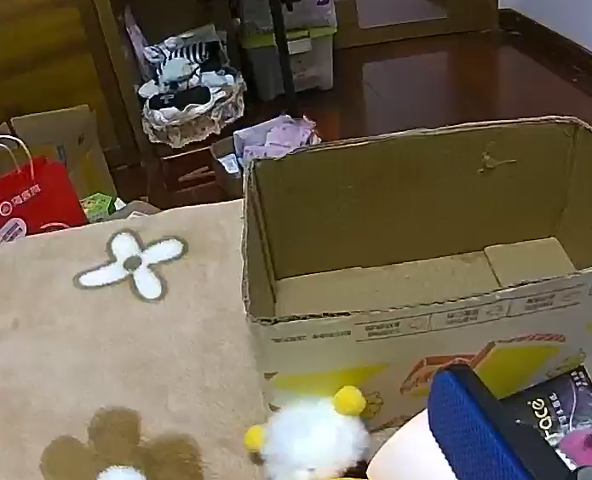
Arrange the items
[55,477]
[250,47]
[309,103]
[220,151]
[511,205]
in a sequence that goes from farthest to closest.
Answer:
[309,103] > [250,47] > [220,151] > [511,205] > [55,477]

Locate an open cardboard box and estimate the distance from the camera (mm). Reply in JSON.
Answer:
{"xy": [464, 317], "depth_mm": 233}

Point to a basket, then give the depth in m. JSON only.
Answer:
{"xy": [192, 106], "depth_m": 1.226}

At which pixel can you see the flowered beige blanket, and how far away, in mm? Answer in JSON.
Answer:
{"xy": [13, 344], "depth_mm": 372}

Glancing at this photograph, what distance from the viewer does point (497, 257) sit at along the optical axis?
1.274 ft

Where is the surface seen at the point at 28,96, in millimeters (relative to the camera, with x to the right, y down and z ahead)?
(-727, -397, 1275)

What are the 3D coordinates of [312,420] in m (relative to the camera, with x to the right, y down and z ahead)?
(0.010, 0.089, 0.251)

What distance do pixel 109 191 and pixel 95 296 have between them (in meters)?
0.916

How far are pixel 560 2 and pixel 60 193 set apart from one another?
1798mm

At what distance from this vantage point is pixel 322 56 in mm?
1576

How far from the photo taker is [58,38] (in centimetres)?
120.1

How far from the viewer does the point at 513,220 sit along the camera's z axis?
1.252ft

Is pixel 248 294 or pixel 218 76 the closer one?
pixel 248 294

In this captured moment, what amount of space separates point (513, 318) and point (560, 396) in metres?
0.073

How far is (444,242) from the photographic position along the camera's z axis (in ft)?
1.281

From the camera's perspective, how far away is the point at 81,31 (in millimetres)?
1197

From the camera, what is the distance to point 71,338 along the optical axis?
0.375 m

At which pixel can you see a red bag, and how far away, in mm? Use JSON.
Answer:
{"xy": [18, 207], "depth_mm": 879}

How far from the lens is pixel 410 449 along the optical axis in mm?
217

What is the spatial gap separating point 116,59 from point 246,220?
3.669 ft

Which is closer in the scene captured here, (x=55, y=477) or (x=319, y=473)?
(x=319, y=473)
